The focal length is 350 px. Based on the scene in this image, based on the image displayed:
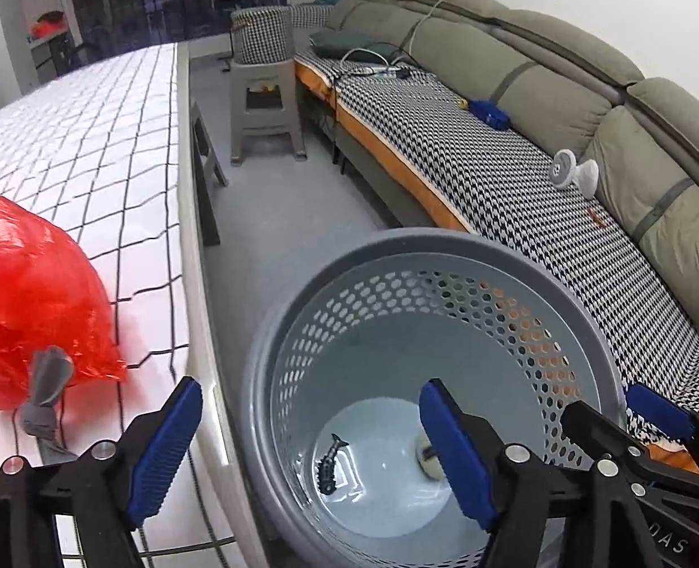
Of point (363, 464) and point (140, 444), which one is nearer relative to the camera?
point (140, 444)

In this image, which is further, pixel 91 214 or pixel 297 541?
pixel 91 214

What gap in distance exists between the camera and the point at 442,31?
4.326 ft

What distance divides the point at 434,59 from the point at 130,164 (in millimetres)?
1579

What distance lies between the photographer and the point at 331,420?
16.31 inches

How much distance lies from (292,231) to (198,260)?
109.4cm

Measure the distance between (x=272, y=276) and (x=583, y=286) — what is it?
91.6 centimetres

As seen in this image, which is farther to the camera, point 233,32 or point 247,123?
point 247,123

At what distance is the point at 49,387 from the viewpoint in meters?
0.097

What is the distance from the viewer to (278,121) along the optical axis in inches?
57.81

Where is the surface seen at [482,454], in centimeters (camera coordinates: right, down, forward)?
(3.4, 4.2, 7.4)

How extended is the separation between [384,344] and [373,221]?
105.1cm

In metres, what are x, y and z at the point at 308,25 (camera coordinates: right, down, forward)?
(-0.268, -2.095, 2.211)

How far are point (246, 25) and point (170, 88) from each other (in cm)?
105.7

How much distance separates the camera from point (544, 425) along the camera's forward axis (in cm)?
25.5

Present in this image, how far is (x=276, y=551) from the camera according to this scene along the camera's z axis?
125 mm

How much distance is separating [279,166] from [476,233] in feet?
3.588

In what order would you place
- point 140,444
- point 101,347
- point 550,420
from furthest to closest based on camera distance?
1. point 550,420
2. point 101,347
3. point 140,444

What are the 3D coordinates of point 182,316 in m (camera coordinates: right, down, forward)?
(-0.086, 0.017, 0.164)

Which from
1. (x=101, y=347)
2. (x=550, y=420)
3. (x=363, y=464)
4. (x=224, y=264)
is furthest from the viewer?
(x=224, y=264)

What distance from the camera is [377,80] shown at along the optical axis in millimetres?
1221

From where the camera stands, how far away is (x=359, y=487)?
0.364 meters

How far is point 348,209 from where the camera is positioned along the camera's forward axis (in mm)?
1386
